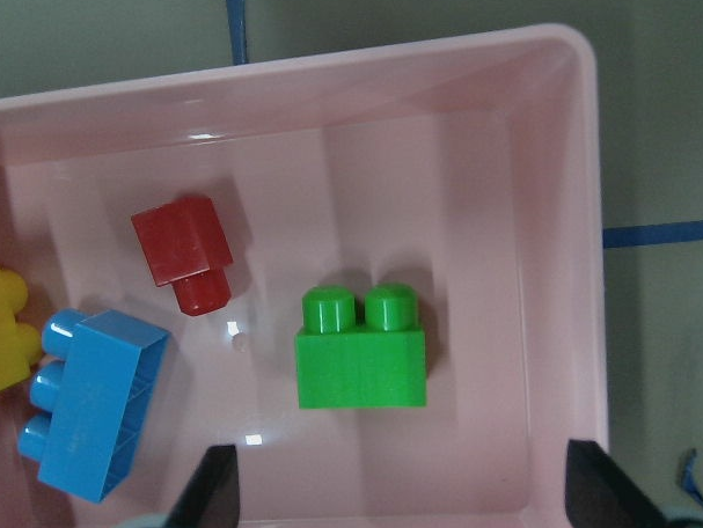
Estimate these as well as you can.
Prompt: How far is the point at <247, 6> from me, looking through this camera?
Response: 273 millimeters

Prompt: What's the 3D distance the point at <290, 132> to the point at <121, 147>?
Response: 88 millimeters

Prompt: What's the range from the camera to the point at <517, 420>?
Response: 291 millimeters

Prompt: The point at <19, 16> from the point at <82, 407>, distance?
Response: 211 millimeters

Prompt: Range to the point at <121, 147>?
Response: 281 millimeters

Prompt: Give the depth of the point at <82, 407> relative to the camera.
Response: 282 millimeters

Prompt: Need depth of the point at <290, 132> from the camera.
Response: 281 millimeters

